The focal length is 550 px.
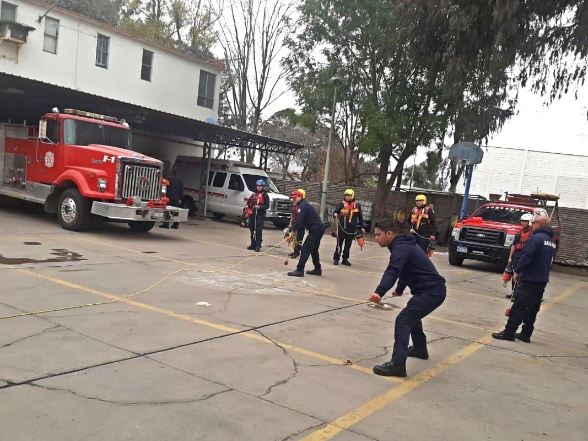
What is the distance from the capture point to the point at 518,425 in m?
4.28

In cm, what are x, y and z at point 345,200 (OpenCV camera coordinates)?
(124, -48, 1313)

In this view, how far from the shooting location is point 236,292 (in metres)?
8.37

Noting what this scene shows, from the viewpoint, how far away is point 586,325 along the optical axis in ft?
28.3

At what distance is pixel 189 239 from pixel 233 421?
37.5 ft

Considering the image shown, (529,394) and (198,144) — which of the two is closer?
(529,394)

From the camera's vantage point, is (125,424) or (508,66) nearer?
(125,424)

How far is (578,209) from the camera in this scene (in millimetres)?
18741

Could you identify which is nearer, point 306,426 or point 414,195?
point 306,426

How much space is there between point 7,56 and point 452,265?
57.4 ft

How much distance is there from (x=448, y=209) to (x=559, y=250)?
4.73m

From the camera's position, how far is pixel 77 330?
5.70m

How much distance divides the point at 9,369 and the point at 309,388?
8.03 feet

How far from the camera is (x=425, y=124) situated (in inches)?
838

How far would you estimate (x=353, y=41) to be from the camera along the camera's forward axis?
22.9 meters

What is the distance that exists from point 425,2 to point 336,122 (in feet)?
32.6

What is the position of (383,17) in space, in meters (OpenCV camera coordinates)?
(3.46, -7.81, 21.08)

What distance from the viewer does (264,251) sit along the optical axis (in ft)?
46.2

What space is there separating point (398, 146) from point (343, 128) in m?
3.84

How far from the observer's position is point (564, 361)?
20.8ft

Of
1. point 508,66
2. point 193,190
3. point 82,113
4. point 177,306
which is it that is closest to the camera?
point 177,306

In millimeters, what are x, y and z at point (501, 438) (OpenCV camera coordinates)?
(1526, 1605, 4016)

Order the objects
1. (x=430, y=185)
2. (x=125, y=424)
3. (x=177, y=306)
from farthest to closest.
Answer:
(x=430, y=185)
(x=177, y=306)
(x=125, y=424)
